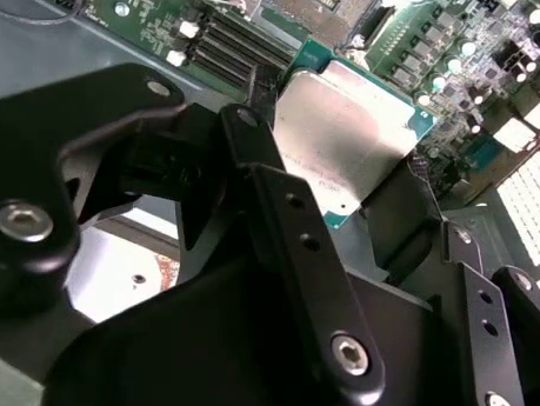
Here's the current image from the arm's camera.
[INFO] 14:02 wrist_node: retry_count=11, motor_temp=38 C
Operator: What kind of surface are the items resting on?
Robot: They are on a plain grey surface.
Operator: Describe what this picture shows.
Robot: A black robotic gripper is seen up close over a grey surface, with a silver-topped computer chip between its fingers and green circuit boards in the background.
Operator: Camera-to-spot at pixel (92,139) range?
Robot: The range from the camera to the spot at pixel (92,139) is 87 millimetres.
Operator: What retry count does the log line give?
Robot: The log line gives a retry count of 11.
Operator: Tell me if the cpu at (350,133) is farther away than the spot at pixel (184,152).
Robot: Yes
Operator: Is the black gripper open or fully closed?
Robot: Open
